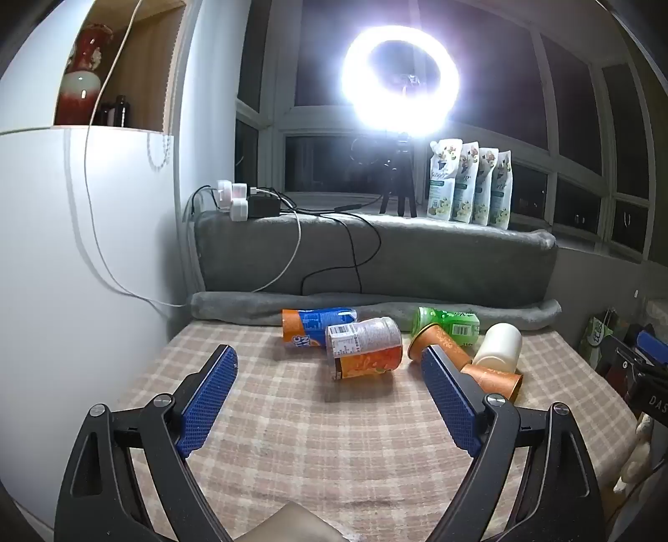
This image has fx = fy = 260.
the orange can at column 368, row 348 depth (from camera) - 0.32 m
